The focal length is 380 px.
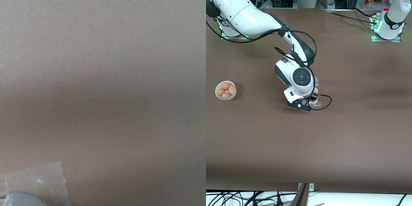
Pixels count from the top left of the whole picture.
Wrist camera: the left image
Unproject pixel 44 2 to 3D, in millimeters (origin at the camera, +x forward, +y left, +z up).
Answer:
(194, 30, 50)

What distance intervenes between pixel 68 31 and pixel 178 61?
5.9 cm

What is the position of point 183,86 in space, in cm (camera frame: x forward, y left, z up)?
(21.4, -4.1, 0.8)

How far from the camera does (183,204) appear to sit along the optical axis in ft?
0.729

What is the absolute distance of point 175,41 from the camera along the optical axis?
0.689 ft

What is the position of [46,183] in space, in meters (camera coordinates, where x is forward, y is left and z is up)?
(0.204, 0.031, -0.044)

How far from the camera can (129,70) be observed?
207 millimetres

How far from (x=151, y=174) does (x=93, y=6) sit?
9.5cm

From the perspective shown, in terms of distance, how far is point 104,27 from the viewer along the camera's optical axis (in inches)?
7.93

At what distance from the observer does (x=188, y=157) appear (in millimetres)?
219

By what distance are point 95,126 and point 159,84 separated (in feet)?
0.132

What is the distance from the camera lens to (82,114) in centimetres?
20.4

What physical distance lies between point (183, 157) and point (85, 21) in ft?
0.300

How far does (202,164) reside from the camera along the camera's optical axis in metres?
0.222

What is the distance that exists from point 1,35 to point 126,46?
0.211 ft

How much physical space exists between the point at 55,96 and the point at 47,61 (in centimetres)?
1.9

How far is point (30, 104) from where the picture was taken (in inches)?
7.77

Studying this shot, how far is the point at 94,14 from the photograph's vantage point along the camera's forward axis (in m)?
0.200
